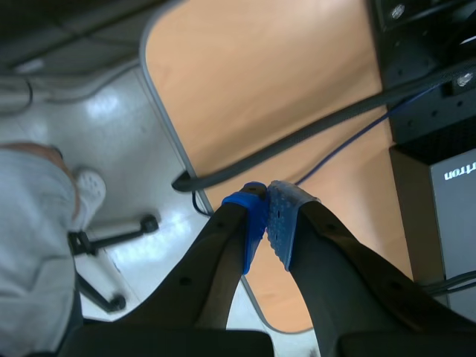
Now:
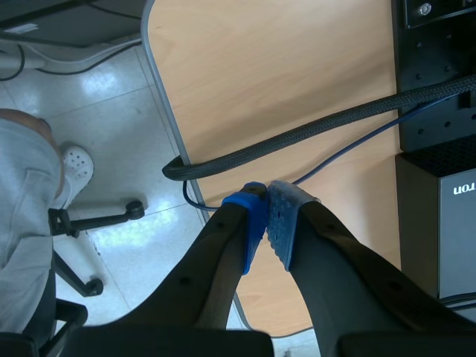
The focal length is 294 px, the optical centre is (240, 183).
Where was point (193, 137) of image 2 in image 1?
[197, 151]
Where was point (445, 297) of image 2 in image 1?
[451, 278]
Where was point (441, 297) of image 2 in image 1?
[447, 278]
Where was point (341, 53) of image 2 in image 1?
[325, 60]
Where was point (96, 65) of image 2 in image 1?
[99, 90]
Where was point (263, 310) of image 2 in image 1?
[280, 308]
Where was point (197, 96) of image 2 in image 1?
[197, 113]
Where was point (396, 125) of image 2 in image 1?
[387, 119]
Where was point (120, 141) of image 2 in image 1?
[128, 160]
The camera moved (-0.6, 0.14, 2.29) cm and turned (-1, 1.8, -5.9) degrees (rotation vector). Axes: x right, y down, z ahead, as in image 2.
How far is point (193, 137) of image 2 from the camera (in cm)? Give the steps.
Same point in image 1: (197, 151)
Lens distortion: small
With the camera's turn undone = (197, 151) rotated by (1, -1.8, 5.9) degrees = (191, 141)
Parallax in y = 141 - 137 = 4 px, too small to triangulate
Depth by eye ≈ 31.8 cm
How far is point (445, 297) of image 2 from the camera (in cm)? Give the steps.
Same point in image 1: (451, 278)
Lens distortion: small
With the camera's turn undone = (451, 278) rotated by (1, -1.8, 5.9) degrees = (426, 291)
Parallax in x = 426 - 445 = -19 px
Pixels from centre = 426 - 240 = 186 px
Depth = (focal length × move right - pixels from centre × move ahead) / parallax = (294 × (-0.6) - 186 × 2.29) / (-19) = (-176.4 - 425.94) / (-19) = -602.34 / (-19) = 31.7 cm
